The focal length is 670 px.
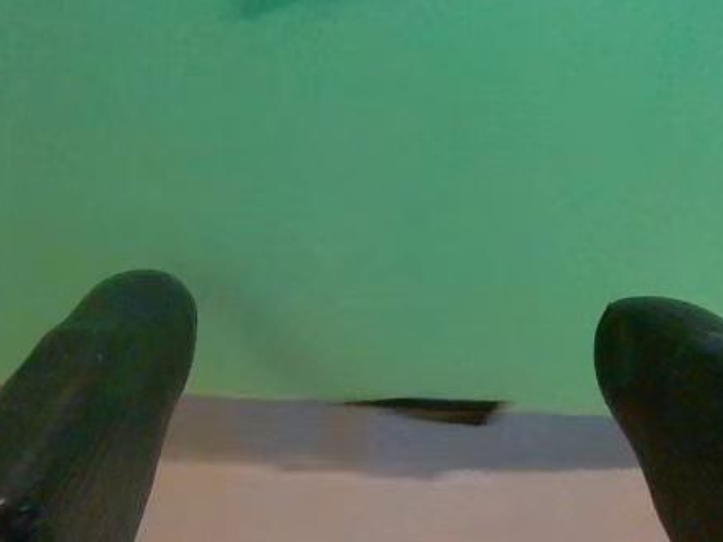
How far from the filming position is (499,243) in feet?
0.889

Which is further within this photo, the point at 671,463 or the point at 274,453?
the point at 274,453

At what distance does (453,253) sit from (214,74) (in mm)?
116

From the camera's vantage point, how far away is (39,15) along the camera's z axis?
196 millimetres

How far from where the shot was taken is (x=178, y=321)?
3.54 inches

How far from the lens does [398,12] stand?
21.8 centimetres

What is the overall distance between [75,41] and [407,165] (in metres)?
0.120

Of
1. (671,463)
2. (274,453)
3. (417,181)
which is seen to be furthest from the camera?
(274,453)

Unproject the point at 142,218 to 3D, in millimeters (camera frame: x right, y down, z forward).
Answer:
(-79, -19, 237)

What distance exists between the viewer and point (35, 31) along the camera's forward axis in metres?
0.198

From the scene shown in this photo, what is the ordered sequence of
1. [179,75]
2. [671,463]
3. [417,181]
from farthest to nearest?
[417,181], [179,75], [671,463]

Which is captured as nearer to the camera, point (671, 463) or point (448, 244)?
point (671, 463)

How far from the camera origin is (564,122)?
0.250 meters

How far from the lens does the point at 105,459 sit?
0.066m

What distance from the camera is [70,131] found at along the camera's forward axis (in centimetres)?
21.6

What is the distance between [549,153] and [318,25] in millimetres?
102

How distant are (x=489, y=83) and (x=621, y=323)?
16.3 cm

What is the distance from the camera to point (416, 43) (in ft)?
0.737

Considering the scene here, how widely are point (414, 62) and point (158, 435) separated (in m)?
0.178

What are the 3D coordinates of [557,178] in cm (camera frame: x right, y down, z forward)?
(7.7, -3.6, 26.1)

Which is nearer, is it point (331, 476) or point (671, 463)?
point (671, 463)

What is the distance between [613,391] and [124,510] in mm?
67

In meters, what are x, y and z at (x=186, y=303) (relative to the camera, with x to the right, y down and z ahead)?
(-0.025, 0.005, 0.095)
